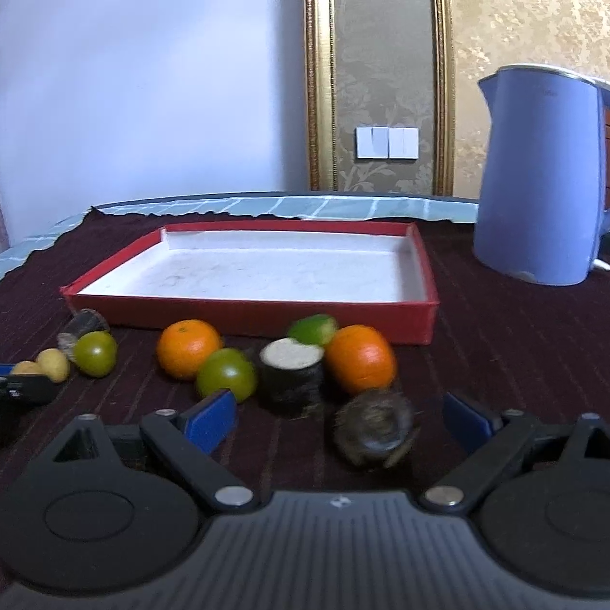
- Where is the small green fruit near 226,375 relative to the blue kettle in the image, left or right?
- left
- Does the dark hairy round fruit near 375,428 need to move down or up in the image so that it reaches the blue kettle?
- up
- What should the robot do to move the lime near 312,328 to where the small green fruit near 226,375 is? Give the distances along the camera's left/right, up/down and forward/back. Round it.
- 5 centimetres to the left; 2 centimetres down; 3 centimetres back
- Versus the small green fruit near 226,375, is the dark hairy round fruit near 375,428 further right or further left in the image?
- right
